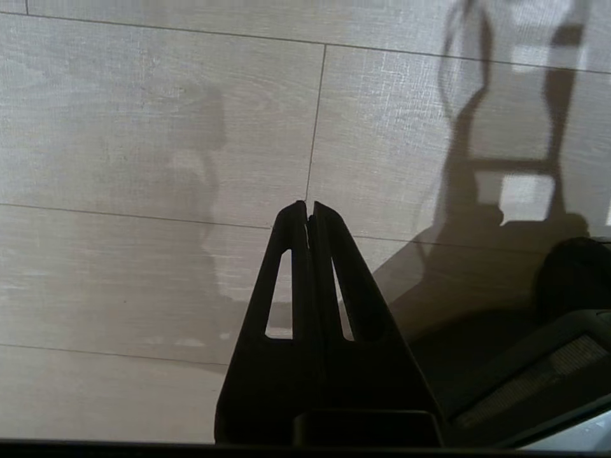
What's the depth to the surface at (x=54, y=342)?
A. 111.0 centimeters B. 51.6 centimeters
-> B.
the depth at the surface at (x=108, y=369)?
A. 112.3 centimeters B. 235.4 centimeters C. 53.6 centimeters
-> C.
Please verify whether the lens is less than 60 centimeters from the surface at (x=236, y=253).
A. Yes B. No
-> A.
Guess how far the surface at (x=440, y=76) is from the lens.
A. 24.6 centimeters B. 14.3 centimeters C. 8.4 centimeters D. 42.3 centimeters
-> D.
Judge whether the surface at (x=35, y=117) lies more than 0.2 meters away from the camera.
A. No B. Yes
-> B.
